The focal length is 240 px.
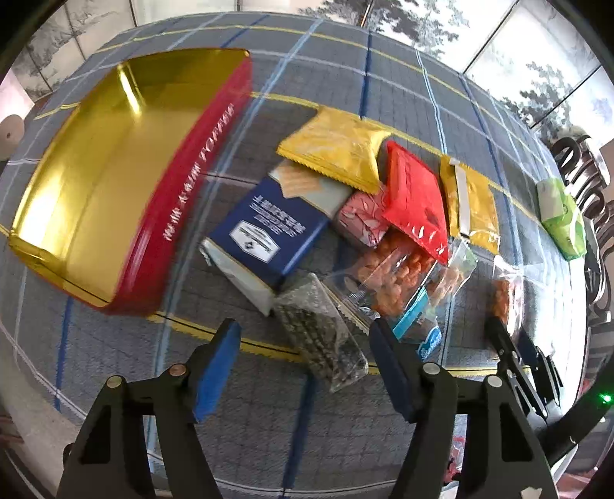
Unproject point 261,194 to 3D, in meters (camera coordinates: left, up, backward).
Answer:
(0.029, 0.044, -0.149)

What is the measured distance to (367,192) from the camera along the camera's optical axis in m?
0.150

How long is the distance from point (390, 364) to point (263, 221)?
10.7cm

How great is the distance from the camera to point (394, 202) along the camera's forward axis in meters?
0.136

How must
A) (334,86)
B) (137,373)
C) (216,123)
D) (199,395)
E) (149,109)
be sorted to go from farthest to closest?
(334,86) > (149,109) > (216,123) > (137,373) > (199,395)

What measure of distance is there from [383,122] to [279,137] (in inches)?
4.44

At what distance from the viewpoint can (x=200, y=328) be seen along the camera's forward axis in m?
0.137

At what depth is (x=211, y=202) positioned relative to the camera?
15.8cm

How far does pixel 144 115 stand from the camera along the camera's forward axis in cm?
16.8

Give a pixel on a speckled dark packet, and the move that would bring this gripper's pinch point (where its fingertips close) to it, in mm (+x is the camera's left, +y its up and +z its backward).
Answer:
(317, 329), offset (-6, 0, 15)

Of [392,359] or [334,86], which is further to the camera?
[334,86]

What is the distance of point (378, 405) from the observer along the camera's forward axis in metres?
0.139

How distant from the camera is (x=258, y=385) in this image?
0.433 feet

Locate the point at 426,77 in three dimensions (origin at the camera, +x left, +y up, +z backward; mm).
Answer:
(-200, 304, -265)

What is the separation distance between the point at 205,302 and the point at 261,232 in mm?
58

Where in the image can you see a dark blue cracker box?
(268, 229)

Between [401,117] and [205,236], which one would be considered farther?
[401,117]

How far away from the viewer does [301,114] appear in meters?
0.192

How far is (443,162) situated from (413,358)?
0.687 ft
